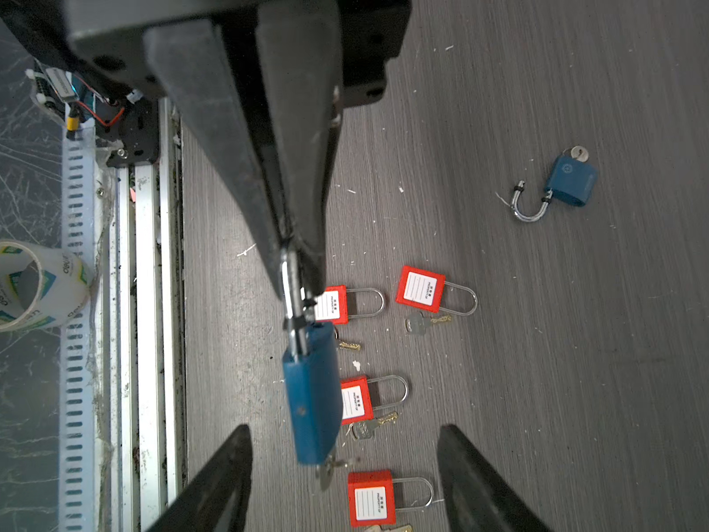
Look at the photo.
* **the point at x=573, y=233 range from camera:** 13.4 inches
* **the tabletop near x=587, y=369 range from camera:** 12.8 inches
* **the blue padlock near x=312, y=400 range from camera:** 3.8 inches
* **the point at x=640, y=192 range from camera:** 13.6 inches
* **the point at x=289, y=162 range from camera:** 3.5 inches
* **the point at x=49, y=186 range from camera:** 13.8 inches
